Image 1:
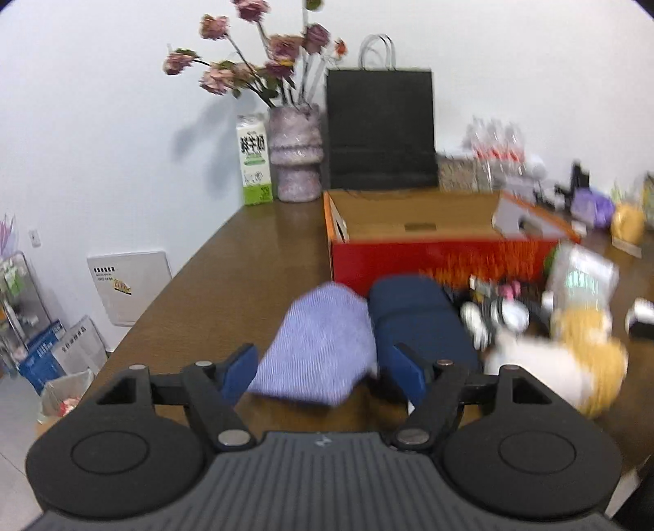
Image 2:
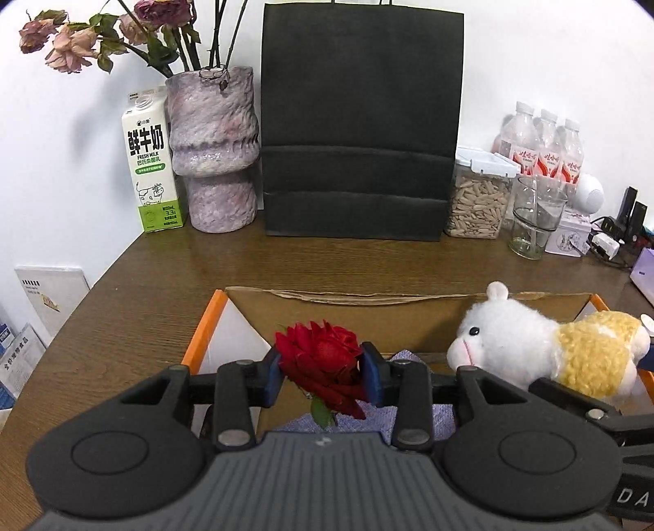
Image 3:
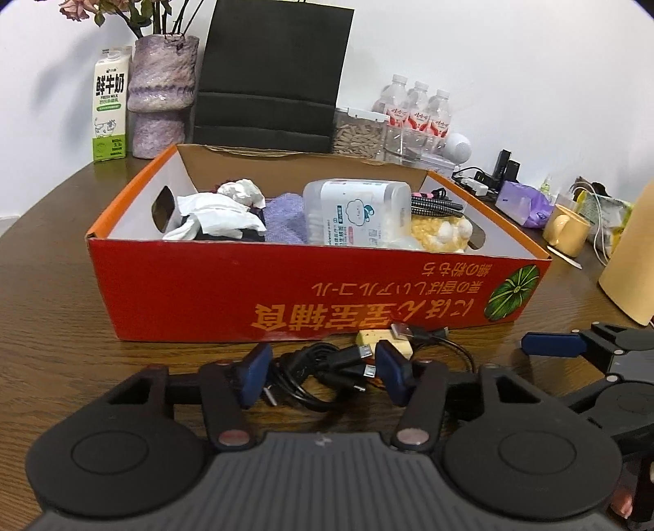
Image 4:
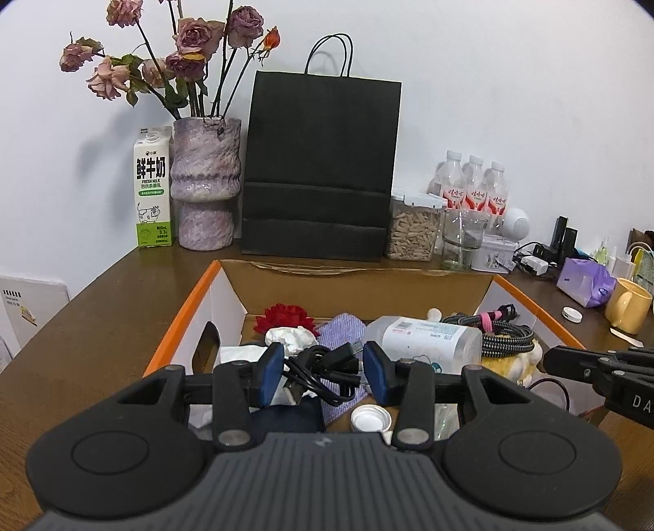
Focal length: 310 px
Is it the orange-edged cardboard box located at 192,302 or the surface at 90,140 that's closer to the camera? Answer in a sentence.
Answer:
Of the orange-edged cardboard box located at 192,302 and the surface at 90,140, nearest the camera position is the orange-edged cardboard box located at 192,302.
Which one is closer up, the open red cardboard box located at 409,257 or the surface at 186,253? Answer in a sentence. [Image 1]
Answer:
Checking the open red cardboard box located at 409,257 against the surface at 186,253, the one with less depth is the open red cardboard box located at 409,257.
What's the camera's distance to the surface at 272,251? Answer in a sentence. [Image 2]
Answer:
The range from the camera to the surface at 272,251 is 405 mm.
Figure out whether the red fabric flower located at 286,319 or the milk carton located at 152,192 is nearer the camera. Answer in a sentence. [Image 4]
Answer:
Of the milk carton located at 152,192 and the red fabric flower located at 286,319, nearest the camera position is the red fabric flower.
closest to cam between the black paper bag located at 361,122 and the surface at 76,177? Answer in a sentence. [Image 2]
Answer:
Comparing the black paper bag located at 361,122 and the surface at 76,177, the smaller distance from the camera belongs to the black paper bag located at 361,122.
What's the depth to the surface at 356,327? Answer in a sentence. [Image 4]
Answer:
The image puts the surface at 356,327 at a depth of 313 mm.
